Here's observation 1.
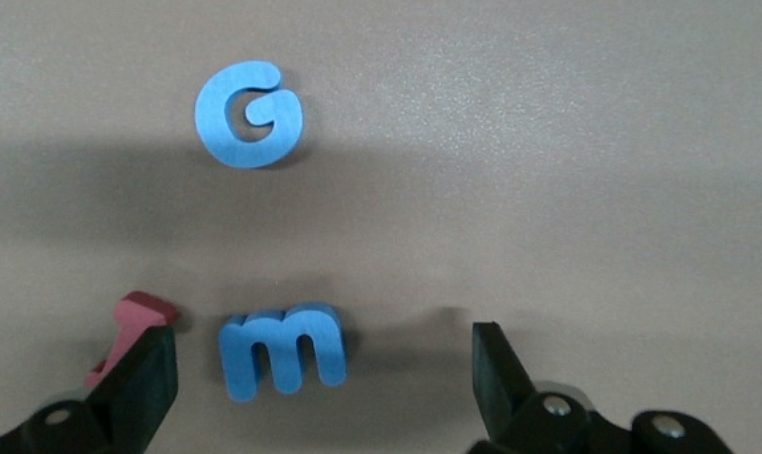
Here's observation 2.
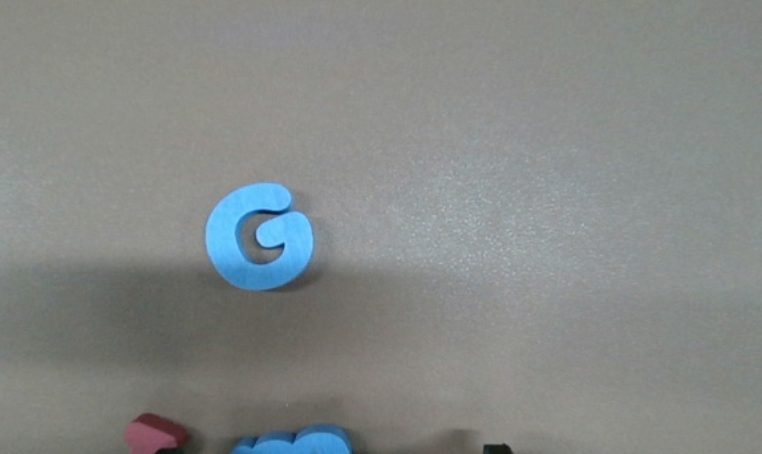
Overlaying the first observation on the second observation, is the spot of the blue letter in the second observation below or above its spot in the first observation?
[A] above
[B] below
[B] below
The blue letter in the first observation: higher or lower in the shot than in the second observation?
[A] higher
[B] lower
[A] higher
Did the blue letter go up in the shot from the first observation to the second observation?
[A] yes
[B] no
[B] no
